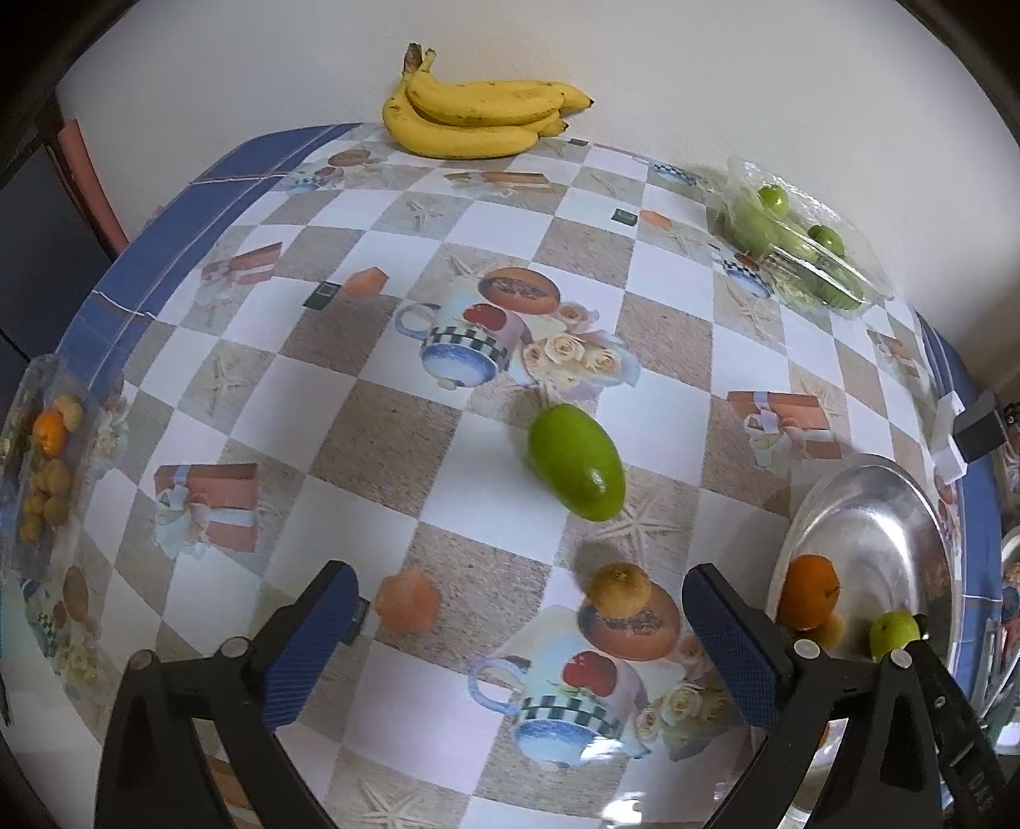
the green mango seen at (577, 470) len: 2.2 inches
the green mango seen at (577, 470) width, estimated: 1.4 inches
range the green mango seen at (577, 470) to the small brown fruit seen at (619, 588): 2.1 inches
